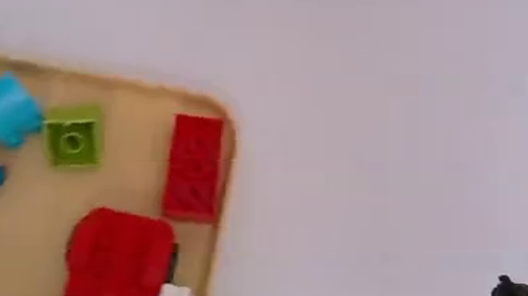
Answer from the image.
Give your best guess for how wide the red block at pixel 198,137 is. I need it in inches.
It's about 1.2 inches across.
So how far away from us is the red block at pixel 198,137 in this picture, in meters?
0.337 meters or so.
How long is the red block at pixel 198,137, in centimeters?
About 6.6 centimeters.
